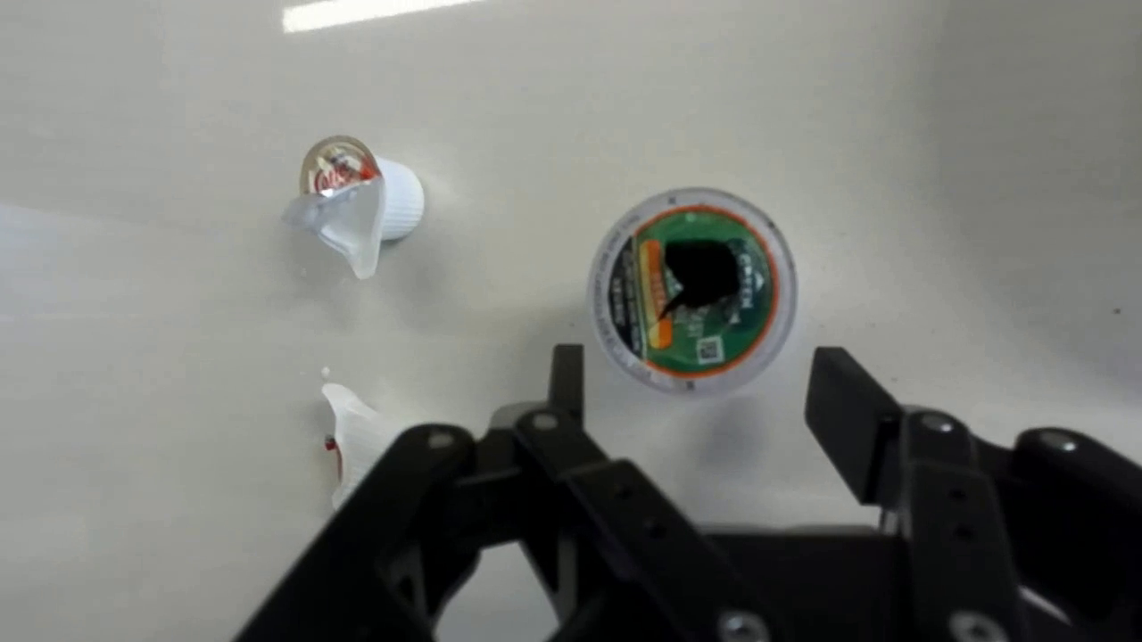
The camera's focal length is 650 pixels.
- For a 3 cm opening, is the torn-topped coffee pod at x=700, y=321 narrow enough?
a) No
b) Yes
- a)
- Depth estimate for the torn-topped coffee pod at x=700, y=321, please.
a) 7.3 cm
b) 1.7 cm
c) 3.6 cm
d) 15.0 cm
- d)
